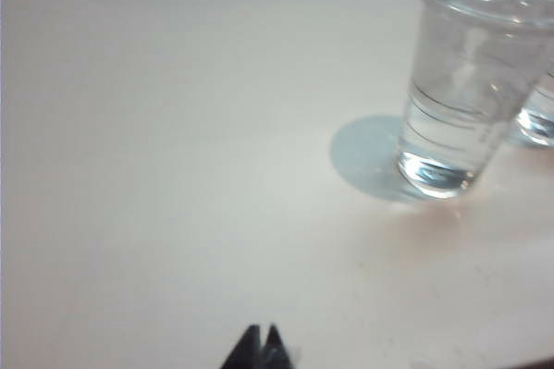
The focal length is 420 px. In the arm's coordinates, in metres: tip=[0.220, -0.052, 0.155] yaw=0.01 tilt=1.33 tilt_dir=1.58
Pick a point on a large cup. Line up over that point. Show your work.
Large cup: at (500, 13)
Going straight down, the gripper lands: below the picture
Gap right in the picture ~ 0.106 m
Gap up in the picture ~ 0.171 m
Picture right, in the arm's axes = (cos(yaw), sin(yaw)) = (cos(0.01), sin(0.01)) = (1.000, 0.010)
Picture up, in the arm's axes = (-sin(yaw), cos(yaw)) = (-0.010, 1.000)
Move = gap right * picture right + gap up * picture up = 0.106 * (1.000, 0.010) + 0.171 * (-0.010, 1.000) = (0.104, 0.172) m
Goal = tip + move = (0.220, -0.052) + (0.104, 0.172) = (0.324, 0.120) m
Length of the move = sqrt(0.104**2 + 0.172**2) = 0.201 m
Lined up before moving (within 0.02 m)? 0.201 >= 0.02, so no
